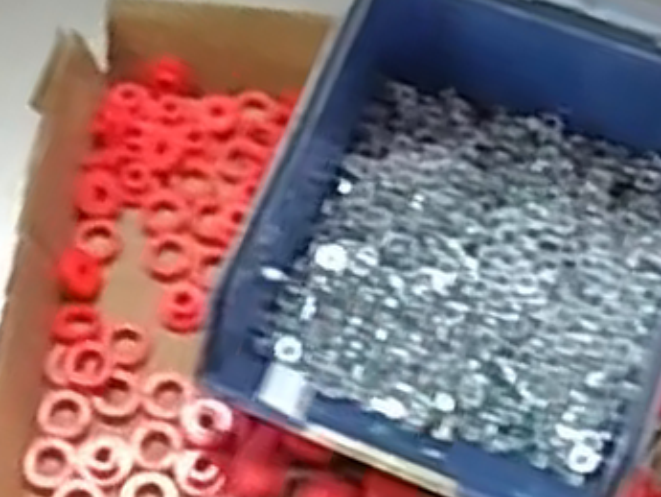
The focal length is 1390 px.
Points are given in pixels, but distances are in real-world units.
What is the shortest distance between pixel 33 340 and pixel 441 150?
0.14 m

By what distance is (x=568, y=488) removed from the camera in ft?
1.29

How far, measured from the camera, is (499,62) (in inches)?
17.68

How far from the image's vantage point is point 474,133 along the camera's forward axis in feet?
1.47

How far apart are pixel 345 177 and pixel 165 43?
80 millimetres

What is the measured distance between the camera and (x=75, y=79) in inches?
17.92

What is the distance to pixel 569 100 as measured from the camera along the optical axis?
44.6cm

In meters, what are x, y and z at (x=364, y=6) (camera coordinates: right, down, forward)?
(0.010, -0.070, 0.399)

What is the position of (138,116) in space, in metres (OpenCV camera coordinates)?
(-0.065, -0.045, 0.470)

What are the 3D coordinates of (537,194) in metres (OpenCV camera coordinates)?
(0.065, -0.017, 0.441)

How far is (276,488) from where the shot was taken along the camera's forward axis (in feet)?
1.32

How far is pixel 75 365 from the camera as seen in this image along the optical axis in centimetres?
42.2

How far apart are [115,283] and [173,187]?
0.04 meters

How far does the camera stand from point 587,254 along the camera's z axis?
0.43m

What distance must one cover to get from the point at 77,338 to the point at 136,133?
0.08m

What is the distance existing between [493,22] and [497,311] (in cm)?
9.6

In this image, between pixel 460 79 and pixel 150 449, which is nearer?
pixel 150 449

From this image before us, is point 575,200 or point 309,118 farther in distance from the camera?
point 575,200

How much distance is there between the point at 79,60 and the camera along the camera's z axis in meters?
0.46

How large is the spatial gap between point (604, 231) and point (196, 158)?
135mm

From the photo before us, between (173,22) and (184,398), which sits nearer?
(184,398)
